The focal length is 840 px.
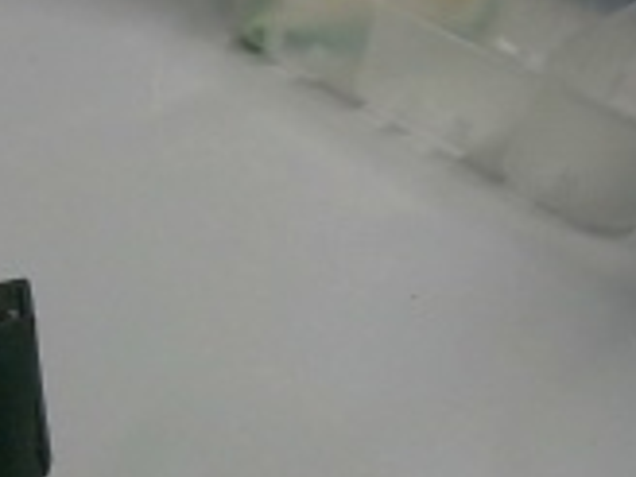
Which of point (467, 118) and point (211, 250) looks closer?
point (211, 250)

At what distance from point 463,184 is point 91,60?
0.167 meters

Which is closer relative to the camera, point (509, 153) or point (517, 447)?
point (517, 447)

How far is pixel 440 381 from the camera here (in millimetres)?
251

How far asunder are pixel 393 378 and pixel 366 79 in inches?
6.42

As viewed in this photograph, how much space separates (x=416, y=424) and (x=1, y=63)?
23.1 centimetres

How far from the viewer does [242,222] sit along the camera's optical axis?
29.7 centimetres

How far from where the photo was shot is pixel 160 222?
0.947 ft

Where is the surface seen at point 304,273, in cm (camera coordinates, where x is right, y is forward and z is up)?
(-0.4, 28.1, -1.2)

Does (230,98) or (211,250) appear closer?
(211,250)

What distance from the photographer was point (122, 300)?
0.837 ft

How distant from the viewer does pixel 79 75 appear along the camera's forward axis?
1.176 ft

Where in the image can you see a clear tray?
(630, 60)

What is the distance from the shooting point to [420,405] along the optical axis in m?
0.242

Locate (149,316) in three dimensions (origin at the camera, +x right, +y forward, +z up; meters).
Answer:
(-0.049, 0.251, -0.023)

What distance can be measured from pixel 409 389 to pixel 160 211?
10.8cm

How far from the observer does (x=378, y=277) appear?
28.6 cm

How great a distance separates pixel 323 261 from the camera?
0.289 m
